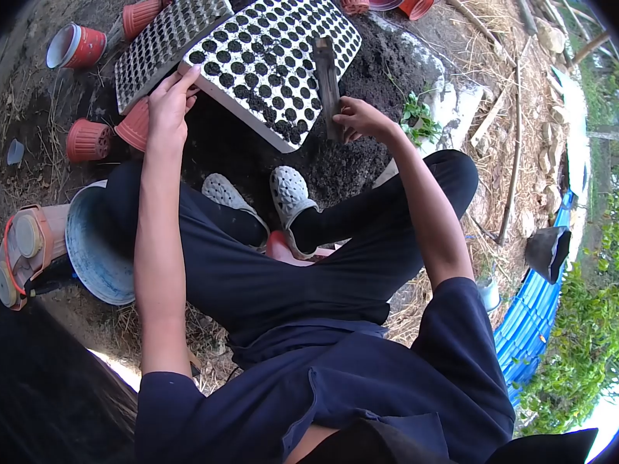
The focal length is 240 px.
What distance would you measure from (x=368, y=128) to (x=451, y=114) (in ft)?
2.16

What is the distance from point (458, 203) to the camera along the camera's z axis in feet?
1.35

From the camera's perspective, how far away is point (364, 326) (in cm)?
43.6

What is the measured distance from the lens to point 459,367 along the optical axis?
0.20 meters

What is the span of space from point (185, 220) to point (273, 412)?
308 mm

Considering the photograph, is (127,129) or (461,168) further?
(127,129)

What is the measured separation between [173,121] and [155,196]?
0.337 feet

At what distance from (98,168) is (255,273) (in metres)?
0.77

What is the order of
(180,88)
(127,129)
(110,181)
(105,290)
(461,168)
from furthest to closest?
(110,181) > (127,129) > (105,290) > (461,168) > (180,88)

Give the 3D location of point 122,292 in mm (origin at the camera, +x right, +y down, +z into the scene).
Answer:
(-493, 156, 470)

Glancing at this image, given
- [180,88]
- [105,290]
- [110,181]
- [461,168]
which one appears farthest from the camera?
[110,181]

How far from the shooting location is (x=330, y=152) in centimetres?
68.8

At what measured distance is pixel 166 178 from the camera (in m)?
0.27

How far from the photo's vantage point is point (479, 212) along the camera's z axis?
882 millimetres

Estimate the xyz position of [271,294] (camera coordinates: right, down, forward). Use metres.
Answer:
(-0.069, 0.112, 0.416)

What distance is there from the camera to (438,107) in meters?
0.71

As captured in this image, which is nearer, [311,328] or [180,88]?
[180,88]

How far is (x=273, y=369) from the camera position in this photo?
28.2 centimetres

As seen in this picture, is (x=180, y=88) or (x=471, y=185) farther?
(x=471, y=185)

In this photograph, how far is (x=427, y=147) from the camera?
713 mm

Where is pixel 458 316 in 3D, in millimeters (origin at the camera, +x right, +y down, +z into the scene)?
(189, 105, 246)

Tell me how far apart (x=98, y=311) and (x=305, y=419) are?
1.07 m

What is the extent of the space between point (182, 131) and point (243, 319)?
1.125ft
